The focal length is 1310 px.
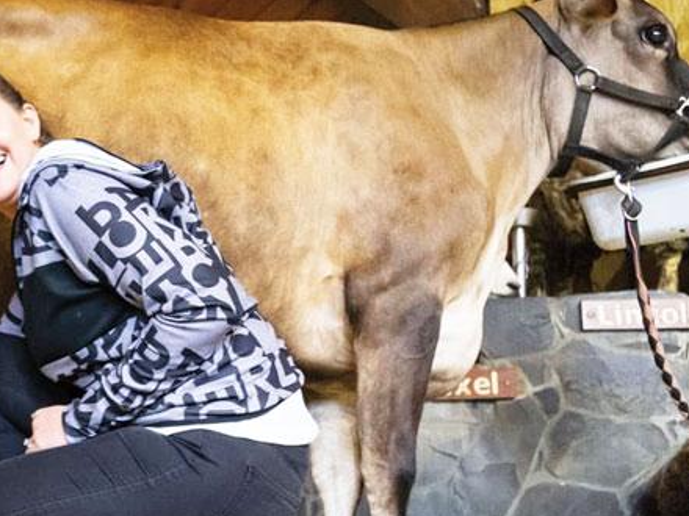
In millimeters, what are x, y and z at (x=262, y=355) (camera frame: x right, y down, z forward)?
(-121, 144, 1917)

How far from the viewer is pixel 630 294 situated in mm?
4627

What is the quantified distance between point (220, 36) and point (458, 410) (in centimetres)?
177

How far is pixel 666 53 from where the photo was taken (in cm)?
355

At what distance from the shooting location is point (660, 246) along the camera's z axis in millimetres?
4976

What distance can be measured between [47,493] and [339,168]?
1.47m

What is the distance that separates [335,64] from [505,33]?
541 millimetres

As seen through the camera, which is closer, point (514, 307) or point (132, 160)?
point (132, 160)

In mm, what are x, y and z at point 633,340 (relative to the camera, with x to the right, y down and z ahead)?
(991, 284, 4575)

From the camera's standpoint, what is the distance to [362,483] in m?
3.28

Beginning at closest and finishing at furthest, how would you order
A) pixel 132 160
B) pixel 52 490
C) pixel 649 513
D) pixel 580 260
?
pixel 52 490
pixel 132 160
pixel 649 513
pixel 580 260

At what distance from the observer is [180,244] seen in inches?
72.6

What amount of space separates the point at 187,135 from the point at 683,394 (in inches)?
92.7

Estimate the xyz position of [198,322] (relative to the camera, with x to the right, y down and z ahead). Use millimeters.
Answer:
(-203, 90, 1803)

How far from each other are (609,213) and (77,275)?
181 centimetres

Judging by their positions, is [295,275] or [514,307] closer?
[295,275]

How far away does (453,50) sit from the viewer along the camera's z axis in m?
3.51

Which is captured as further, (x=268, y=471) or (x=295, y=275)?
(x=295, y=275)

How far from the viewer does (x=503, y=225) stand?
11.4ft

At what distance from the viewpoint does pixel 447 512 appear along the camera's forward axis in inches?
170

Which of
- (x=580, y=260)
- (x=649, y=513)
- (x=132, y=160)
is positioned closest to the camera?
(x=132, y=160)

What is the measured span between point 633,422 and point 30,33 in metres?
2.55

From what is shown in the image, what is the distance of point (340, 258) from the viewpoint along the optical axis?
10.1ft
